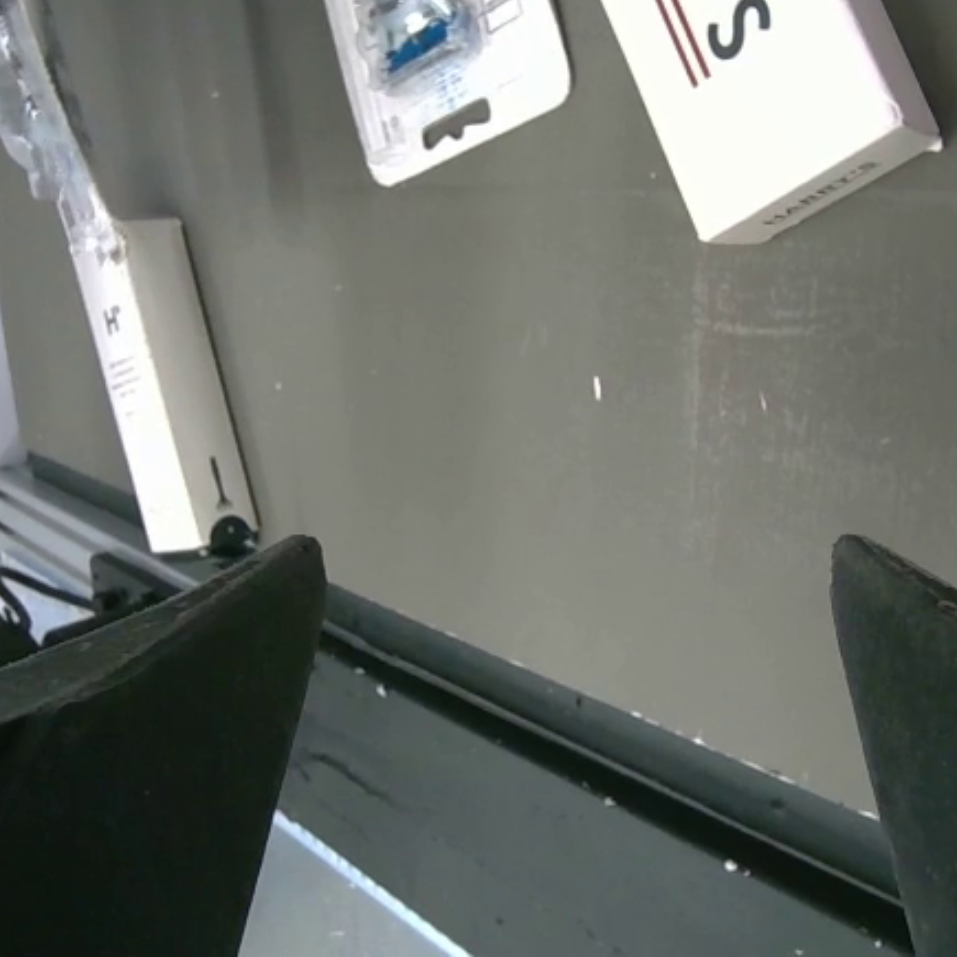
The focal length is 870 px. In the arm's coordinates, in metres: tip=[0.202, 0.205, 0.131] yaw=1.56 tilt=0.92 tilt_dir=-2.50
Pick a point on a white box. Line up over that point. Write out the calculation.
White box: pixel (777, 82)
Where the gripper would land: (849, 447)
Offset right in the image: about -0.007 m
Offset up in the image: about 0.092 m
Image right, in the arm's axes = (cos(yaw), sin(yaw)) = (cos(1.56), sin(1.56)) = (0.011, 1.000)
Image up, in the arm's axes = (-sin(yaw), cos(yaw)) = (-1.000, 0.011)
Move = offset right * image right + offset up * image up = -0.007 * (0.011, 1.000) + 0.092 * (-1.000, 0.011) = (-0.092, -0.006) m
New position = tip + move = (0.202, 0.205) + (-0.092, -0.006) = (0.110, 0.199) m
Distance to move = sqrt((-0.092)^2 + (-0.006)^2) = 0.092 m
Lined up to begin with (within 0.02 m)? 0.092 >= 0.02, so no
